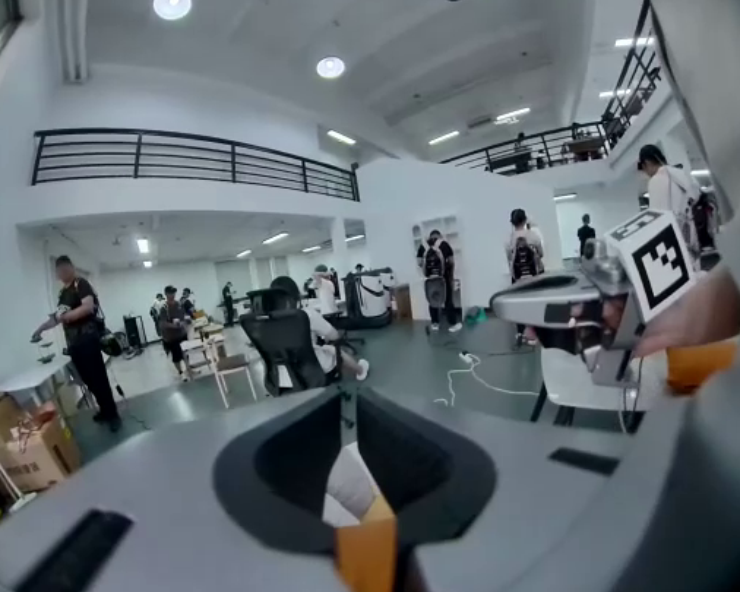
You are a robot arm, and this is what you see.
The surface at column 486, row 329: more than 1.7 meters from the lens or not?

yep

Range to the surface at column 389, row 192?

The depth of the surface at column 389, row 192 is 4.51 meters.

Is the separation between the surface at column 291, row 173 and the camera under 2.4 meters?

nope

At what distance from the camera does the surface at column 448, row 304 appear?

The camera sees the surface at column 448, row 304 at a depth of 3.31 meters.

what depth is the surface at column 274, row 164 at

The surface at column 274, row 164 has a depth from the camera of 3.44 meters.

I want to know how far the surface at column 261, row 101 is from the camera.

The camera sees the surface at column 261, row 101 at a depth of 3.03 meters.

